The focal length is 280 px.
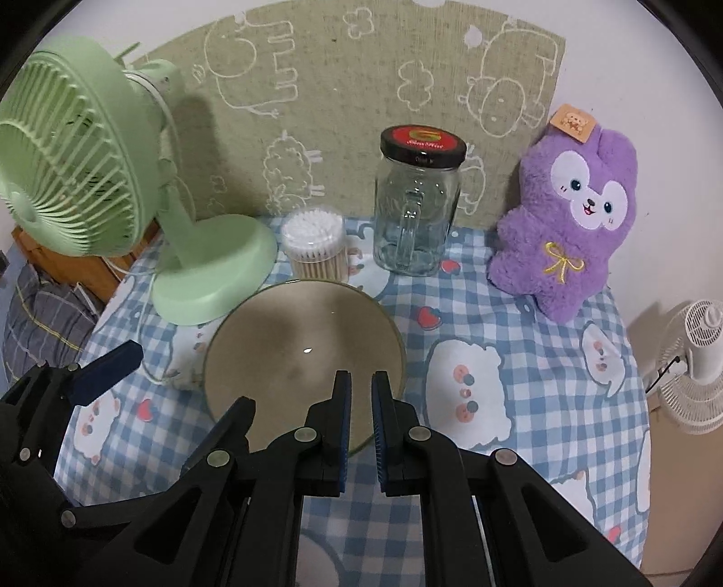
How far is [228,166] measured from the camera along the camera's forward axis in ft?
0.97

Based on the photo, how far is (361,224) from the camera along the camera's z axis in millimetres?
335

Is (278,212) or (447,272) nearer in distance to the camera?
(447,272)

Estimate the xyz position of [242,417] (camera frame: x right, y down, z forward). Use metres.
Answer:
(-0.051, 0.047, 0.108)

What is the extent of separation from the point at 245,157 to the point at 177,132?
0.11 m

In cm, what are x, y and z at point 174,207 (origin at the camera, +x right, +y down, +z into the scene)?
(-18.2, -10.1, 21.6)

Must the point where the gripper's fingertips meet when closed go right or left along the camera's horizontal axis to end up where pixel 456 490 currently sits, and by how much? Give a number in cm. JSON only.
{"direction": "right", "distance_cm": 2.3}

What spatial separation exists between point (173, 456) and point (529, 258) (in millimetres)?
372

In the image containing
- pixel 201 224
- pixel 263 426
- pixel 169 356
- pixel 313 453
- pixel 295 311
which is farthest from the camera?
pixel 201 224

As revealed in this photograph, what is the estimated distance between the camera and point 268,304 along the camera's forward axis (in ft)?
0.63

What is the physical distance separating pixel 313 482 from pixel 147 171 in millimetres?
179

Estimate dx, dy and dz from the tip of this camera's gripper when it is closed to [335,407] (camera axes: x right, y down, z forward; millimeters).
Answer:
(-10, -1, -33)

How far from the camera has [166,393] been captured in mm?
211

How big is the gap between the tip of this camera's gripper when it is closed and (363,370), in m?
0.05

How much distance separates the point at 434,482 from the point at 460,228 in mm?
326

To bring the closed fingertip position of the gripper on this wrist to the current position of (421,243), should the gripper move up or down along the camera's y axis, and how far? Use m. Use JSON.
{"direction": "up", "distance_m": 0.096}

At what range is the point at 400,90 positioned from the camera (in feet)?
0.68

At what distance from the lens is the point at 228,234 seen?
0.998 ft

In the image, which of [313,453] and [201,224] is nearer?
[313,453]

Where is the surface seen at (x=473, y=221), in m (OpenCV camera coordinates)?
(0.145, -0.112, 0.322)

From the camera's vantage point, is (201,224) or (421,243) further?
(201,224)

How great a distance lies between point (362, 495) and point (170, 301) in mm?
267

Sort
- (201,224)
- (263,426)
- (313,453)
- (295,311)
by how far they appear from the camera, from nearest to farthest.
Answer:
(313,453), (263,426), (295,311), (201,224)

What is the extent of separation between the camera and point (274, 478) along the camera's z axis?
0.06m

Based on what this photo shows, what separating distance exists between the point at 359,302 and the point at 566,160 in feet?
0.76

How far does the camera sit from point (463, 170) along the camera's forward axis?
10.55 inches

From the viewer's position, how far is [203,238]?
11.16 inches
